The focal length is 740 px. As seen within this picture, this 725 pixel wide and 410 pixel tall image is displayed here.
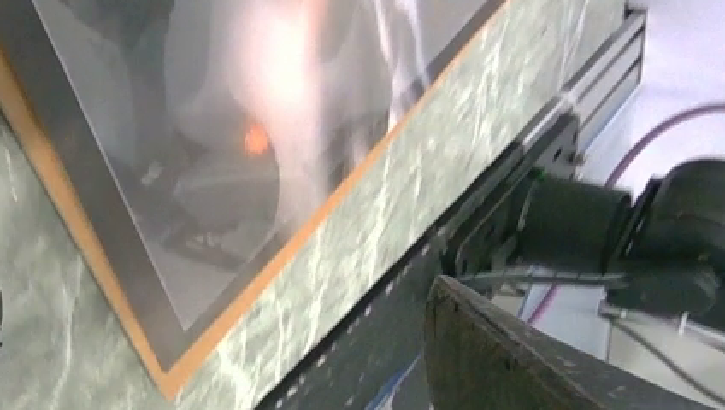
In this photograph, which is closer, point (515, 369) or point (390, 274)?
point (515, 369)

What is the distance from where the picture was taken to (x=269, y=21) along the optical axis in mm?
251

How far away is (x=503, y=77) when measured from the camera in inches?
17.95

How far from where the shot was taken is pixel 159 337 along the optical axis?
244 millimetres

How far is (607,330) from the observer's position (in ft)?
2.906

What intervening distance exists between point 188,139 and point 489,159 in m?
0.269

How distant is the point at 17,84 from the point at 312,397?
0.713ft

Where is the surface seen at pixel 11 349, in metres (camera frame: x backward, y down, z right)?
(-0.193, 0.040, -0.098)

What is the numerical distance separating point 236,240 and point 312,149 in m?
0.051

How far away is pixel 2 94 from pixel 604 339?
0.812 meters

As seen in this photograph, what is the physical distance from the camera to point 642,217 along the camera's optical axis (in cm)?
46.4

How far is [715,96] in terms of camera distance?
2.321ft

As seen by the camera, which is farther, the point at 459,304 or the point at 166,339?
the point at 166,339

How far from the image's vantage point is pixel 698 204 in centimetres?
43.6

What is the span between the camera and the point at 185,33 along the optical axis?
21.9 centimetres

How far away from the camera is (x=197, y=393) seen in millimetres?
271

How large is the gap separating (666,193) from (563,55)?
13.7cm

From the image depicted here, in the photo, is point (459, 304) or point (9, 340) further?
point (9, 340)

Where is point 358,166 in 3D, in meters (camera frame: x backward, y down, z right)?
(-0.326, -0.017, -0.003)

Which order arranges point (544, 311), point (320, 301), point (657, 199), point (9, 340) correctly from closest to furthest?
point (9, 340), point (320, 301), point (657, 199), point (544, 311)

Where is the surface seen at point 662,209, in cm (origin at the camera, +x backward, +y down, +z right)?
(-44.4, 0.2, 16.5)

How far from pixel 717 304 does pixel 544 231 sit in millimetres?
99

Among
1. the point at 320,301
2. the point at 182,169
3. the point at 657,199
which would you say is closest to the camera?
the point at 182,169
